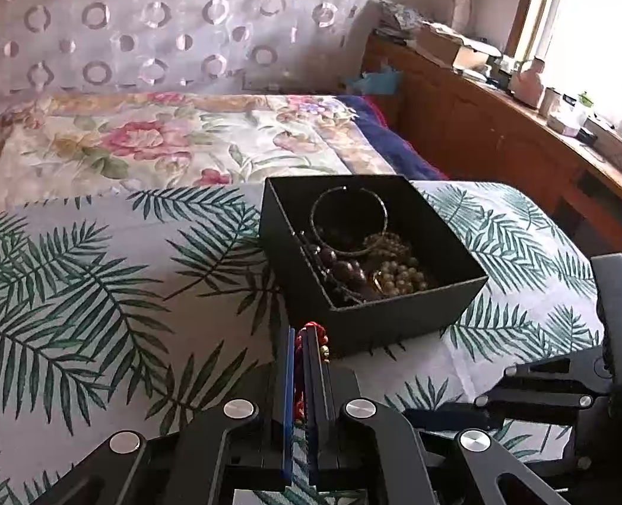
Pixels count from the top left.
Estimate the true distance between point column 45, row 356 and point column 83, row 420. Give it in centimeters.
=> Roughly 5.3 centimetres
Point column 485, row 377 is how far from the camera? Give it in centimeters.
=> Roughly 23.9 centimetres
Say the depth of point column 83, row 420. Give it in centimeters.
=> Roughly 16.0 centimetres
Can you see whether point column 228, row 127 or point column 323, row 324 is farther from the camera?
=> Point column 228, row 127
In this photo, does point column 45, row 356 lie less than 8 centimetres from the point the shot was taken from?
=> No
